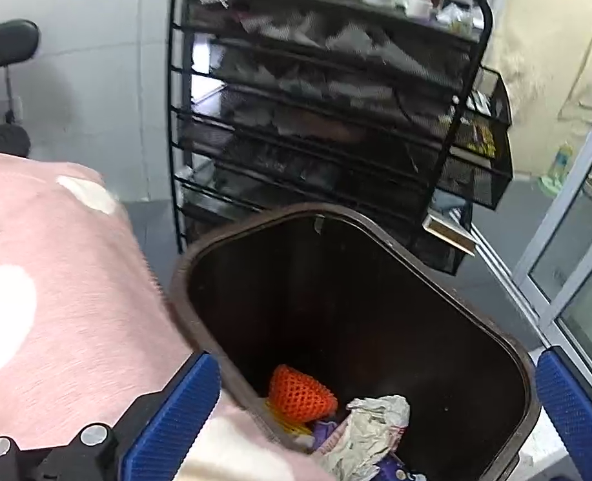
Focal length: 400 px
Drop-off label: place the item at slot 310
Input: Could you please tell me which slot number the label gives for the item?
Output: Slot 310
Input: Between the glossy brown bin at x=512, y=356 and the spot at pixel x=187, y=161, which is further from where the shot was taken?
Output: The spot at pixel x=187, y=161.
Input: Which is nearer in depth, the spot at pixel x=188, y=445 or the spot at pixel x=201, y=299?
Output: The spot at pixel x=188, y=445.
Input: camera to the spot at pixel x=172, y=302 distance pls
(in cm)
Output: 29.3 cm.
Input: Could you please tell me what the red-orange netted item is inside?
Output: A dark brown bin
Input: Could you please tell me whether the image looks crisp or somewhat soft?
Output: Somewhat soft
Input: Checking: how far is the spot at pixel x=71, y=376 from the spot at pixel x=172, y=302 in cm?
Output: 12.1 cm.
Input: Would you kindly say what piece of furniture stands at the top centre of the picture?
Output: A black mesh shelf rack
